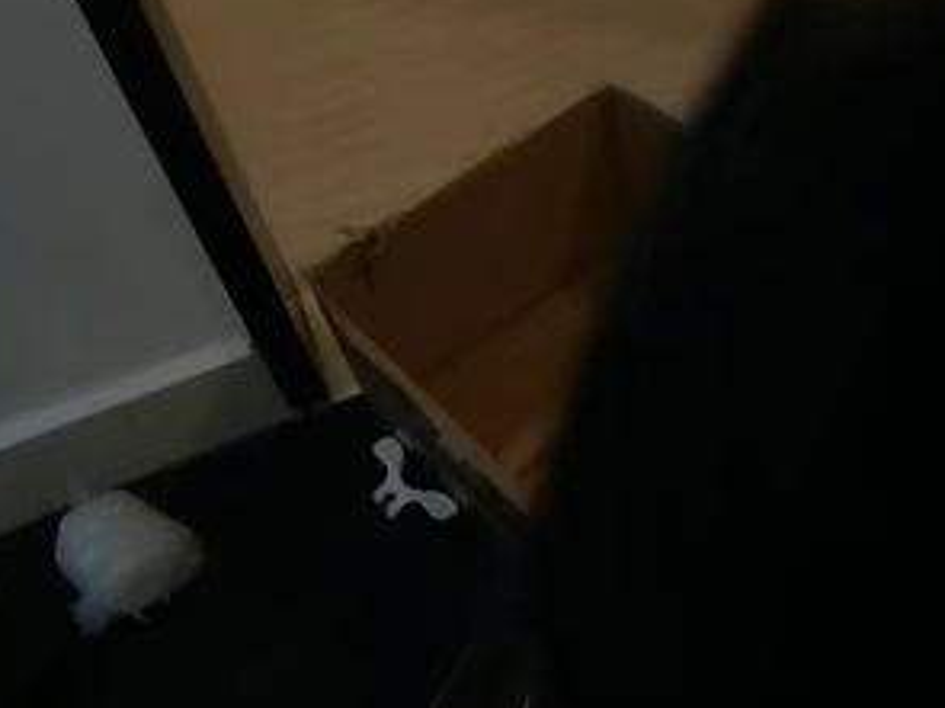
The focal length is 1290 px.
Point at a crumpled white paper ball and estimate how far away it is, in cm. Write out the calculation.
Location: (126, 549)
Opposite edges: (63, 576), (189, 530)
Size in the image = √((189 − 63)² + (576 − 530)²) = 134 px
Actual size ≈ 8.7 cm
Distance from the camera = focal length × actual size ÷ size in the image = 1290 × 8.7 ÷ 134 = 83.8 cm
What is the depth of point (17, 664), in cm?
87.3
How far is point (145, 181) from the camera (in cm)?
85.0
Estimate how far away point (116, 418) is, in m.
0.957
